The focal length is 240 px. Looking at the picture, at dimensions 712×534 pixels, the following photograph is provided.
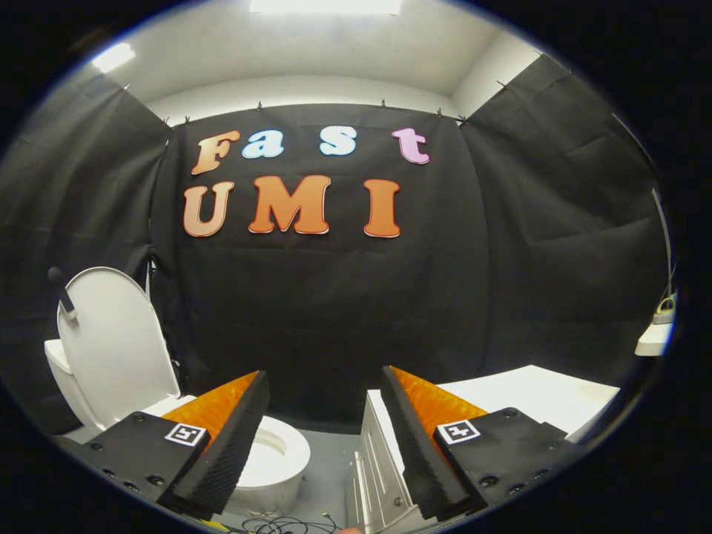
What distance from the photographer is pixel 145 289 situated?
3.348 feet

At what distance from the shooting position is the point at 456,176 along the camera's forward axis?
3.890 ft

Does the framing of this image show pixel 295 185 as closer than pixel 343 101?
Yes

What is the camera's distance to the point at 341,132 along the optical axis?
119.6cm

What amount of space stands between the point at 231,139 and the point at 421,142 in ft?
3.769

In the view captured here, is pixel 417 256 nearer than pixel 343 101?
Yes

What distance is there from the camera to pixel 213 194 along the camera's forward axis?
44.10 inches

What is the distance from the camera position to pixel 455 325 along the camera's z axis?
109.0cm

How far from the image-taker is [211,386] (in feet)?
3.650

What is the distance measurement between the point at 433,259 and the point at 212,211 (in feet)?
3.860

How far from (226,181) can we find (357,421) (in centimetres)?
171.4

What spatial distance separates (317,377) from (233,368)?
1.590ft

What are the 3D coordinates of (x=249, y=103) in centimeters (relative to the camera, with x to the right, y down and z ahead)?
(-71.2, -138.8, 124.8)

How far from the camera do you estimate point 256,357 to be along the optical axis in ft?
3.639

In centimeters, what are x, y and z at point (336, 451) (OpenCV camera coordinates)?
(-4.1, 72.9, 60.5)

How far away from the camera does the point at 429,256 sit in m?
1.133
